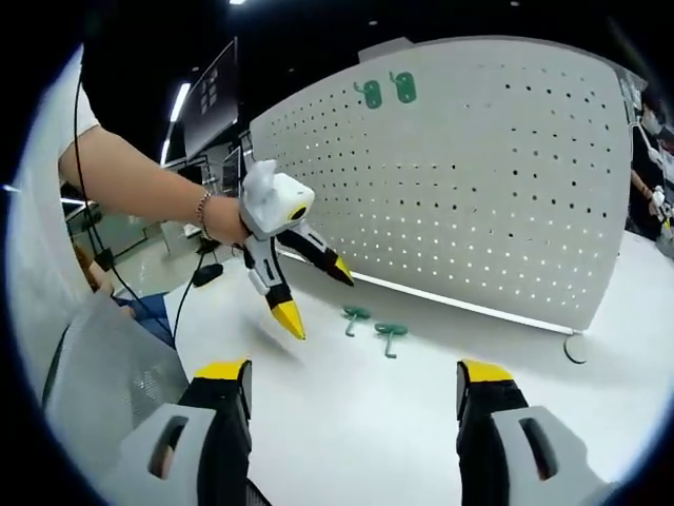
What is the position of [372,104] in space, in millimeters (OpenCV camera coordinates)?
(31, -217, 259)

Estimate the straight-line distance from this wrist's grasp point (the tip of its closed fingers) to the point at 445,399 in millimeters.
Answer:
141

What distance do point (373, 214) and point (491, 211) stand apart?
181 mm

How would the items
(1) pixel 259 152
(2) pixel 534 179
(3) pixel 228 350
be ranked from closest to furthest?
(2) pixel 534 179, (3) pixel 228 350, (1) pixel 259 152

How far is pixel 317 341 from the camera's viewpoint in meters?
0.296

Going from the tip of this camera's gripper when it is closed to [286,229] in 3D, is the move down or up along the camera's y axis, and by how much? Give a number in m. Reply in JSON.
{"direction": "up", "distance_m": 0.096}

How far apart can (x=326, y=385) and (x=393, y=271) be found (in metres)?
0.215

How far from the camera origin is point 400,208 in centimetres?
31.1

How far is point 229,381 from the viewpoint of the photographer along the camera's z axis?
0.078m

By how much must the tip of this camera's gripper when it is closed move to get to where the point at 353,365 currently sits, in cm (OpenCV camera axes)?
(-0.7, 7.4, 12.3)

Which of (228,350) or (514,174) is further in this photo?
(228,350)

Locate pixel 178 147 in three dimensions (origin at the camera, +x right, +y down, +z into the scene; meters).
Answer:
(-4.123, -2.696, 3.649)

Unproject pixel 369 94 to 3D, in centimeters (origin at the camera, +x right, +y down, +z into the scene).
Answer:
(2.7, -23.3, 25.2)

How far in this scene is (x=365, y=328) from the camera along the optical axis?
0.308 m

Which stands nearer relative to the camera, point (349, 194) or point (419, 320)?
point (419, 320)

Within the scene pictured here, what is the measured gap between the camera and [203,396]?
6.2cm

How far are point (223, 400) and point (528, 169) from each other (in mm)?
313

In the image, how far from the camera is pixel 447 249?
0.951 feet

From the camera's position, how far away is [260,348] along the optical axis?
0.289 m

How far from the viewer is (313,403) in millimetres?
206

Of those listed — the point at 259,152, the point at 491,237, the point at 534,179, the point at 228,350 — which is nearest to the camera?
the point at 534,179

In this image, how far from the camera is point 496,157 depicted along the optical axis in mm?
194

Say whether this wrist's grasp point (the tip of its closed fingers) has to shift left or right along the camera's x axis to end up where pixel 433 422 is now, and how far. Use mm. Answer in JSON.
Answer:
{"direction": "right", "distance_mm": 71}

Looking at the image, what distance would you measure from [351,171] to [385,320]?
0.778 feet

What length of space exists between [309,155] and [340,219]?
137mm

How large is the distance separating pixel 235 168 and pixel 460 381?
3.153 feet

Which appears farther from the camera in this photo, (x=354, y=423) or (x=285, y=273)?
(x=285, y=273)
